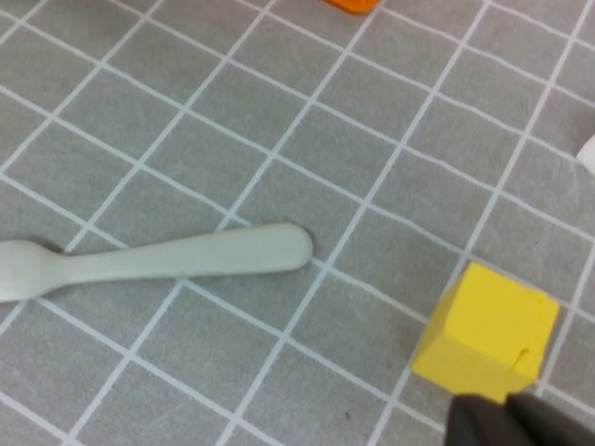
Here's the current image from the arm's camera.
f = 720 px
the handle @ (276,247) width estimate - 1.6 cm.
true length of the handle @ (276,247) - 10.0 cm.
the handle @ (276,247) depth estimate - 29.7 cm.
